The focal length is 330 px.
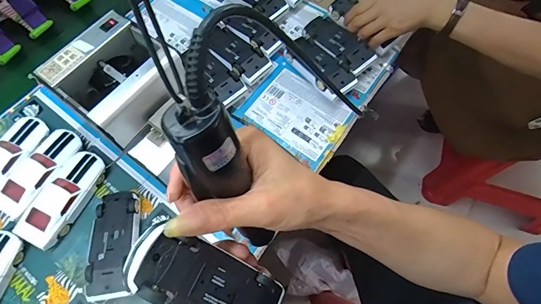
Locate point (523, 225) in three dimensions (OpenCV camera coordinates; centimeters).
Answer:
(83.7, 23.9, 112.0)

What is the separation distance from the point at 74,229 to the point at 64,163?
9.2 centimetres

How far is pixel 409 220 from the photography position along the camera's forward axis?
316 millimetres

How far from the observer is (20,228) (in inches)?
16.70

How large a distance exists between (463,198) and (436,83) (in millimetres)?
549

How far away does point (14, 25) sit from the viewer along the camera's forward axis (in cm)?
58.2

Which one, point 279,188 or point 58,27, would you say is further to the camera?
point 58,27

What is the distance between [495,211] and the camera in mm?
1110

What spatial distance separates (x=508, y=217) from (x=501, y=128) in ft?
1.658

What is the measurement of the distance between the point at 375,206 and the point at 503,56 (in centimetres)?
34.9

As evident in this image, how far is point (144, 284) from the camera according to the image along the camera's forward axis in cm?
22.4

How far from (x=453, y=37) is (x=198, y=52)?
0.465 m

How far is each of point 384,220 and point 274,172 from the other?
0.123m

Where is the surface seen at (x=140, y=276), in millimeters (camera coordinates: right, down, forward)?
(-86, 82, 223)

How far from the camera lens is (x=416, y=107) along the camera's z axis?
4.658 ft

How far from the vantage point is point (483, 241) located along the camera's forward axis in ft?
1.182

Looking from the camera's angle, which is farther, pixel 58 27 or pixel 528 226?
pixel 528 226

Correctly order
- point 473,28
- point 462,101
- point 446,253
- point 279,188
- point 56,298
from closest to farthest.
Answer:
1. point 279,188
2. point 446,253
3. point 56,298
4. point 473,28
5. point 462,101

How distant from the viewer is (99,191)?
463 mm

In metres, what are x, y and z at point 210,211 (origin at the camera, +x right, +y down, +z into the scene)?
(-0.040, 0.039, 0.221)

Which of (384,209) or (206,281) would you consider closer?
(206,281)

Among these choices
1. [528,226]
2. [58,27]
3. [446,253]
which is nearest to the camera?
[446,253]

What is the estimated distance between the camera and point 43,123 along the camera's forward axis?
49.1cm
